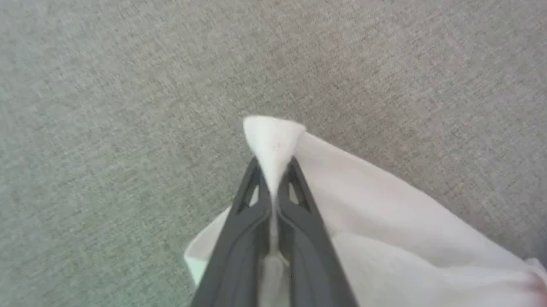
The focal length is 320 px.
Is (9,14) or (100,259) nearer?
(100,259)

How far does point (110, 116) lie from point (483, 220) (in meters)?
0.14

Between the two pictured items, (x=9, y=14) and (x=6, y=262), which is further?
(x=9, y=14)

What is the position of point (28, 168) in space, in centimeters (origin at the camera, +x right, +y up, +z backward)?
(-9.0, -0.6, -12.1)

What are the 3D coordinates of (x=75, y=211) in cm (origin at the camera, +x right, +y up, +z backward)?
(-7.0, -2.0, -11.8)

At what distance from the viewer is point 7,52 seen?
0.13 metres

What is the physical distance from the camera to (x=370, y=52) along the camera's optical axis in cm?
13.1

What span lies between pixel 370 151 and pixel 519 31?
0.305ft

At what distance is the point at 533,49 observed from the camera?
133 mm

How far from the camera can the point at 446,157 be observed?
4.81 inches

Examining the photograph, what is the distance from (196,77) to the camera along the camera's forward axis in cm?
12.8

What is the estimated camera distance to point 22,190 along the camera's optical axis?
11.9 cm

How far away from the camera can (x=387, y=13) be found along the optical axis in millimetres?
135

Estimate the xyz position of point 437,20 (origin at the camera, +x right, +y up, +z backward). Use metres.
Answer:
(0.073, 0.059, -0.135)

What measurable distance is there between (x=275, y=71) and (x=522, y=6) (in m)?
0.12

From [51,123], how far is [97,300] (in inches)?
2.61

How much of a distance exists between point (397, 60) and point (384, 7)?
0.03m

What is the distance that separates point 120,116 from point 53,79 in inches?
1.33

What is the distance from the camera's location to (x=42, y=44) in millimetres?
132

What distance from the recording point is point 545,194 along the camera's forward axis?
12.1 cm
